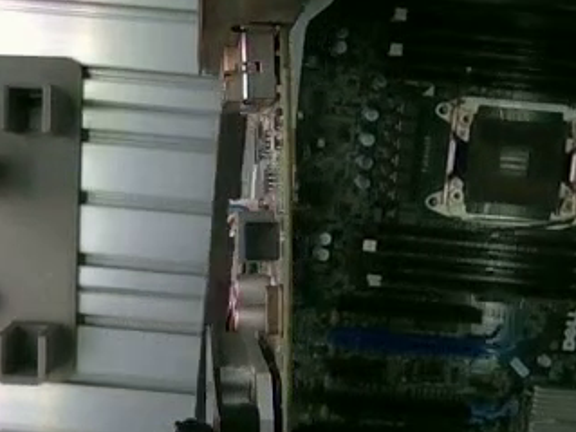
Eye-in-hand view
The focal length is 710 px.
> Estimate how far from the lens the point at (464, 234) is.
Relative to the camera, the point at (464, 234) sits at a depth of 17.8 inches.
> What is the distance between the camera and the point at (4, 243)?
The z-distance from the camera to the point at (4, 243) is 17.3 inches.
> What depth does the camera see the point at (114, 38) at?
The point at (114, 38) sits 17.4 inches from the camera.
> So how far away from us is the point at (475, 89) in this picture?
In this image, the depth of the point at (475, 89) is roughly 17.6 inches.
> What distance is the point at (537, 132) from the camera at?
The distance from the camera to the point at (537, 132) is 17.8 inches.
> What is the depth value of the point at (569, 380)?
Along the camera's viewing axis, the point at (569, 380) is 18.3 inches out.
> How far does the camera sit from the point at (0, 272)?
The camera sees the point at (0, 272) at a depth of 17.4 inches.
